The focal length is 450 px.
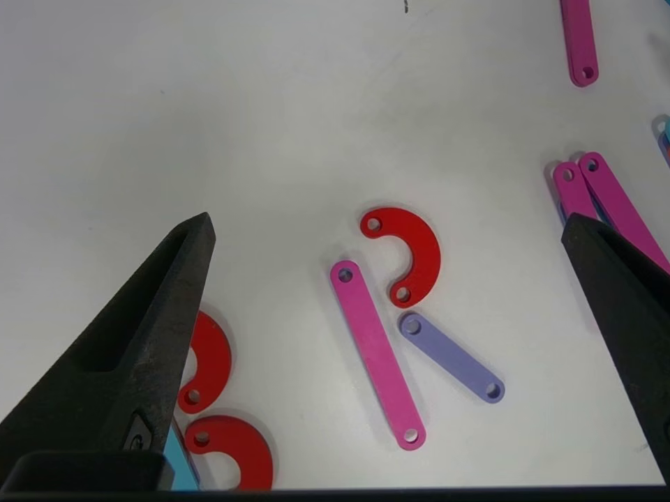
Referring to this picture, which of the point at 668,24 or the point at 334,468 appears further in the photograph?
the point at 668,24

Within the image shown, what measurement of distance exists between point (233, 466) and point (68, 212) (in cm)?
19.4

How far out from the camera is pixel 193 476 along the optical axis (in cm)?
28.1

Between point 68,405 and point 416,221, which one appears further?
point 416,221

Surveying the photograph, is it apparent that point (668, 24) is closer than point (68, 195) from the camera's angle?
No

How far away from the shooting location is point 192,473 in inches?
11.14

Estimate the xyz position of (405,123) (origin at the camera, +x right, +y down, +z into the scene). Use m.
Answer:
(0.050, -0.089, 0.310)

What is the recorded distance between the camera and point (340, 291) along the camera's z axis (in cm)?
29.1

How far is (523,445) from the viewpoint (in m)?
0.31

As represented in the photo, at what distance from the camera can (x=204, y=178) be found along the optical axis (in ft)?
0.98

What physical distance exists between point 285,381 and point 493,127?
0.745 ft

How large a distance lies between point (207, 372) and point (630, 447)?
30.2cm

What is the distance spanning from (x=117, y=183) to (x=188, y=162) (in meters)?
0.05

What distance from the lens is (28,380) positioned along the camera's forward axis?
288 mm

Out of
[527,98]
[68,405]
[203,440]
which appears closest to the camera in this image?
[68,405]

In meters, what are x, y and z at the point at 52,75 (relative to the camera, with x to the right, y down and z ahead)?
(-0.182, -0.113, 0.296)

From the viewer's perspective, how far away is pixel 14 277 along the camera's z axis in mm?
289

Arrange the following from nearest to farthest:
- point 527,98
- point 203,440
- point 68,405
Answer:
point 68,405
point 203,440
point 527,98

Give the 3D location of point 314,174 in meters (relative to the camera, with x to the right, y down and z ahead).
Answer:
(-0.013, -0.051, 0.304)

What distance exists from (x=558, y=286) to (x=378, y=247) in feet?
0.44

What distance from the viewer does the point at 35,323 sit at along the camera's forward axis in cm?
28.9

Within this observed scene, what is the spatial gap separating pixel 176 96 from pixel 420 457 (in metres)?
0.29

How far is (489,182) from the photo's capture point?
313 mm
